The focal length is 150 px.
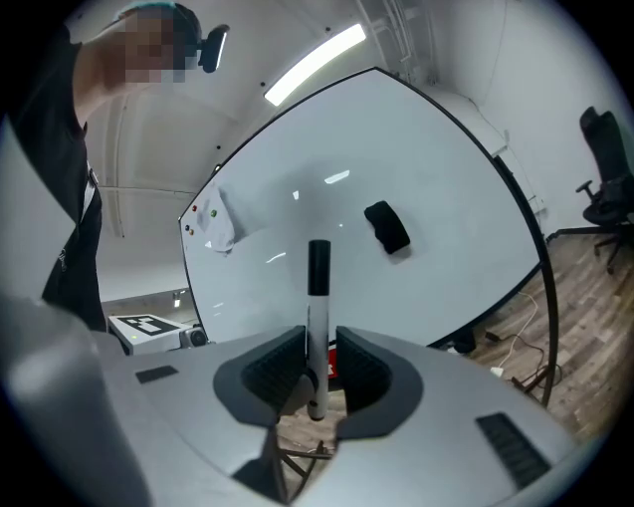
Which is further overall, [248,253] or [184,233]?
[184,233]

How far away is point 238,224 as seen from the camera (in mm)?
480

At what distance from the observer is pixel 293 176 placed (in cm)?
41.7

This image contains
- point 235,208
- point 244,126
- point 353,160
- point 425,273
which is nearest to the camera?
point 425,273

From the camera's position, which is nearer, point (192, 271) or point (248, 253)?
point (248, 253)

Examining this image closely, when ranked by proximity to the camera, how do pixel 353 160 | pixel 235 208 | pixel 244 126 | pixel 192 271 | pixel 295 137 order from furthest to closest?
pixel 244 126 → pixel 192 271 → pixel 235 208 → pixel 295 137 → pixel 353 160

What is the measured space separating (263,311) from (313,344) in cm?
37.6

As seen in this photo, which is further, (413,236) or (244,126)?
(244,126)

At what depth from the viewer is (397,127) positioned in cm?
32.0

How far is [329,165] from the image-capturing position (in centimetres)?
38.1

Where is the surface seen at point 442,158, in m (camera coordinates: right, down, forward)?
(0.324, -0.244, 0.279)

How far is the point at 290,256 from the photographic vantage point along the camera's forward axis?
404 millimetres

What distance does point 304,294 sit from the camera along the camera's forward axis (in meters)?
0.39

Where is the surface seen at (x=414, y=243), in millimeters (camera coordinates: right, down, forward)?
(220, -22, 302)

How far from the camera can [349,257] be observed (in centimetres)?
35.1

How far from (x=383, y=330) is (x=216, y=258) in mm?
599

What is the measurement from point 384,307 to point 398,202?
0.25 metres

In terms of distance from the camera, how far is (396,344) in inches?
2.83

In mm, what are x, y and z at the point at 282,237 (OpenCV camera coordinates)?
(-99, -45, 416)

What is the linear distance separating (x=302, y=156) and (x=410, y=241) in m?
0.39

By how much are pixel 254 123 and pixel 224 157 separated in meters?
0.66

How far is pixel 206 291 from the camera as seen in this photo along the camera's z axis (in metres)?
0.53

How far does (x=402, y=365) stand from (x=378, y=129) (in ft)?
1.68
